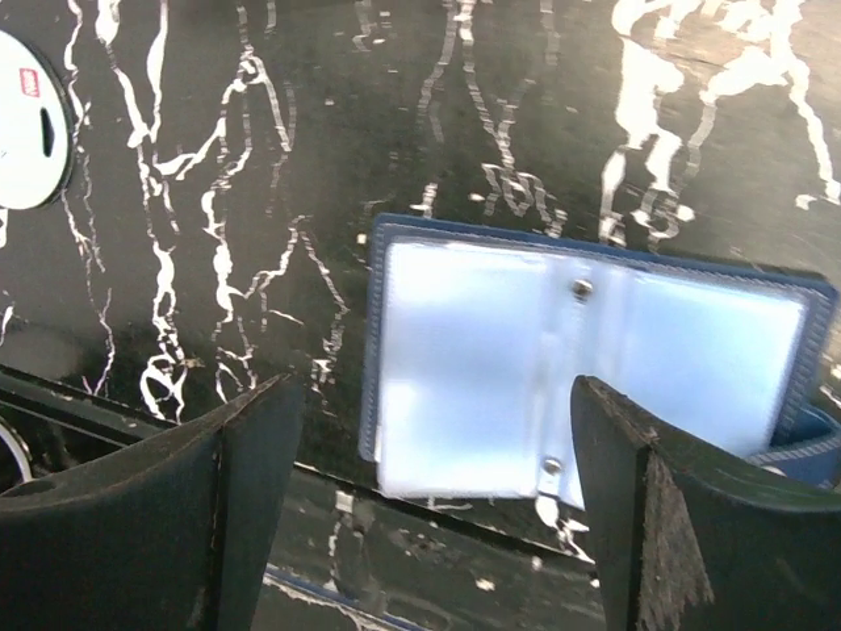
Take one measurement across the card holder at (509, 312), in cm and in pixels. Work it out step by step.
Real span ≈ 16.6 cm
Edge pixels: (365, 354), (813, 381)
Apparent span = √((813 - 365)² + (381 - 354)²) = 449 px
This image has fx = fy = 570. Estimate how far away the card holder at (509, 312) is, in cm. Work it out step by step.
Distance = focal length · real span / apparent span = 570 · 16.6 / 449 = 21.1 cm
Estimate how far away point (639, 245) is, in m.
0.196
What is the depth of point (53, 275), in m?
0.287
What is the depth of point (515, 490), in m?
0.228
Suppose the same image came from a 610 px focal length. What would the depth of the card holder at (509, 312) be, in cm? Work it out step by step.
Distance = focal length · real span / apparent span = 610 · 16.6 / 449 = 22.6 cm
